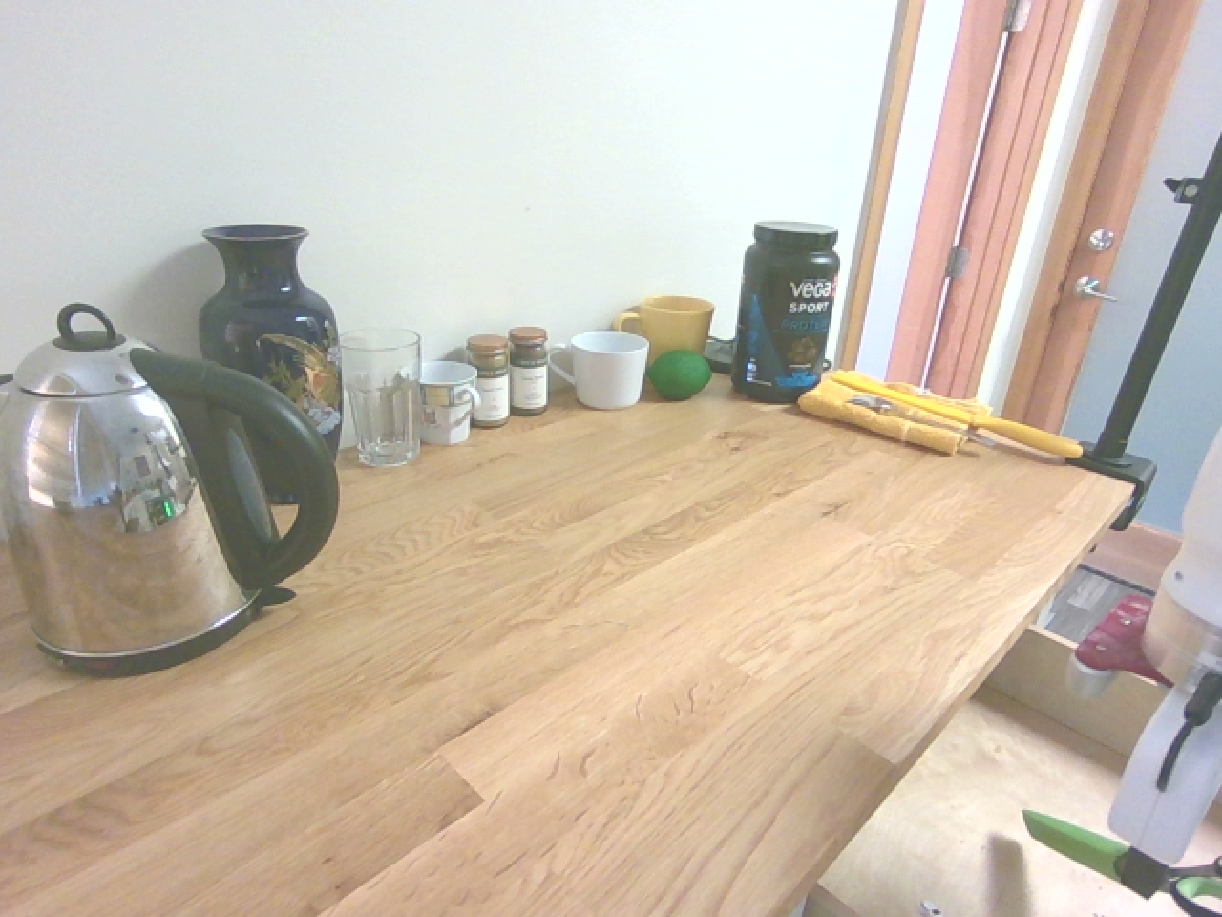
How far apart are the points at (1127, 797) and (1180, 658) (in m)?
0.086
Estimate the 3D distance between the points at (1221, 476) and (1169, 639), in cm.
10.2
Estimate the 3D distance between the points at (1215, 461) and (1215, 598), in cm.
7.6
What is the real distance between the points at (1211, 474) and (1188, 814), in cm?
18.2
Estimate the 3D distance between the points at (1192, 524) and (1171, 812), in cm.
15.7
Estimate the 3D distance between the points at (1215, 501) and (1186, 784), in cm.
15.1
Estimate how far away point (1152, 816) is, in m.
0.401
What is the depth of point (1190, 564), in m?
0.421
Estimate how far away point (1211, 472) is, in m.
0.406
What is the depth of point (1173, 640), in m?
0.429
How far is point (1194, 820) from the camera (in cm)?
38.8
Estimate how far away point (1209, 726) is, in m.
0.405
